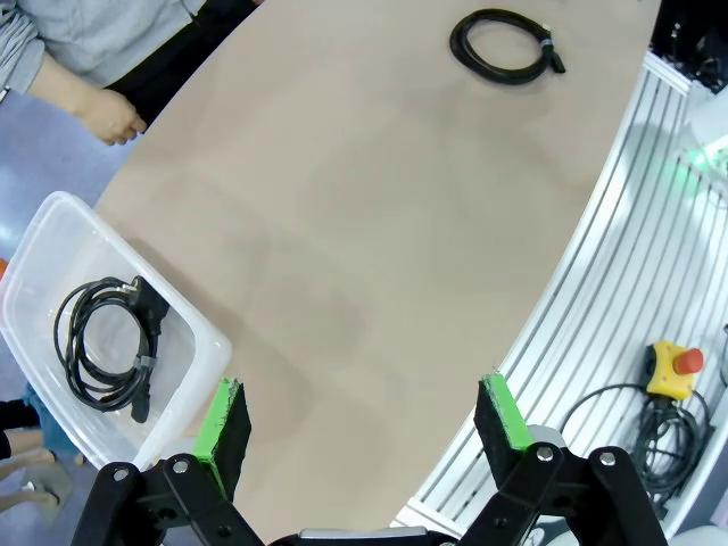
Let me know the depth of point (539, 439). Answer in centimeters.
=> 10.2 centimetres
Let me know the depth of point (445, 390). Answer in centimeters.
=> 43.8 centimetres
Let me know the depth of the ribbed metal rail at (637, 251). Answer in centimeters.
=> 58.5 centimetres
